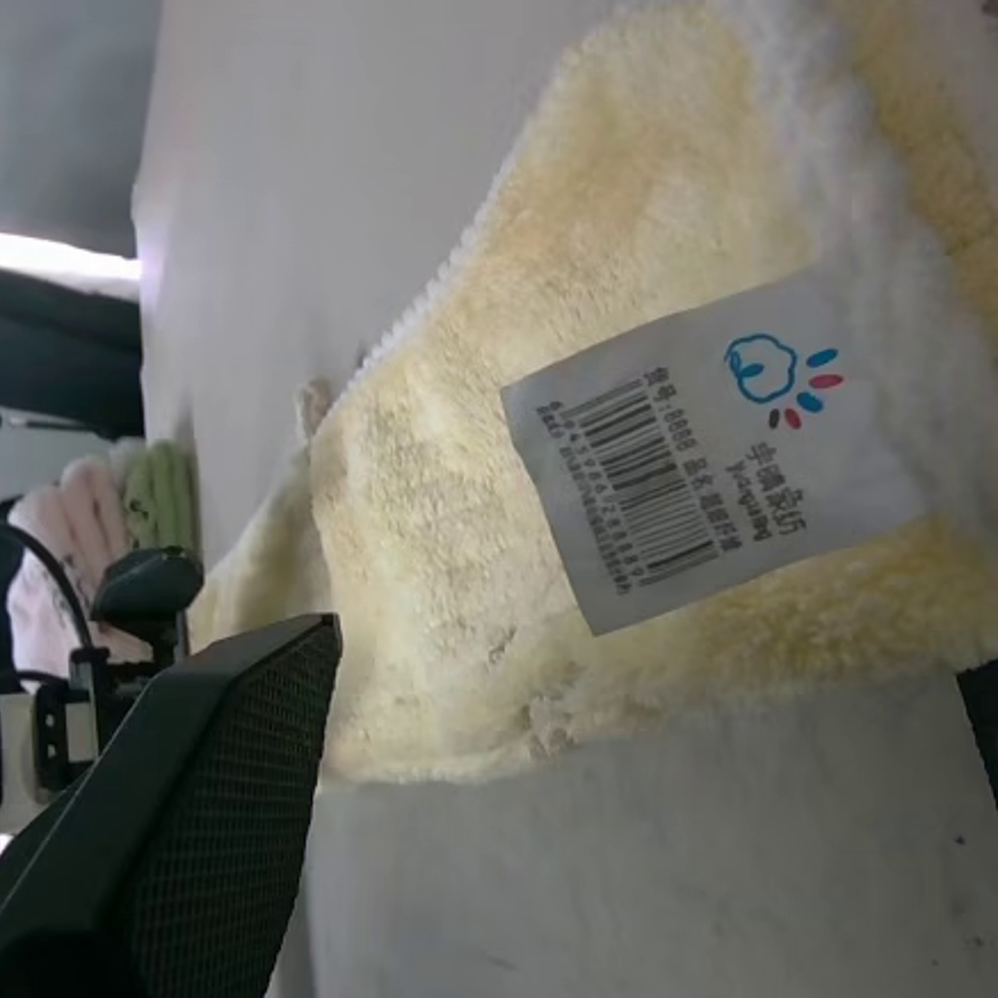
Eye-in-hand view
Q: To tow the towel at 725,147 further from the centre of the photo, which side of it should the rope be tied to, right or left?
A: right
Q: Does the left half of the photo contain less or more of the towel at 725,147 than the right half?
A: less
